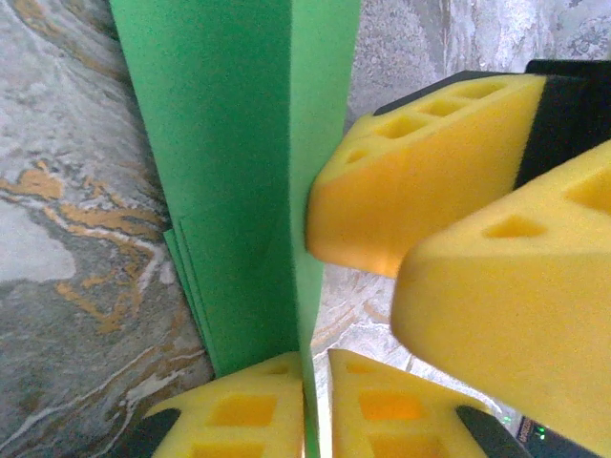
**Depth estimate for the creased paper plane at (238, 172), please. (Unit: cm) Reply in plain English.**
It's 7.4 cm away.

**I need the depth offset of pixel (537, 55) relative to pixel (321, 180), please. (Unit: cm) Reply in plain English.**
Roughly 29.1 cm farther from the camera.

**Distance of pixel (151, 223) from the lens, in cm? Reply in plain English.**
It's roughly 7.0 cm from the lens.

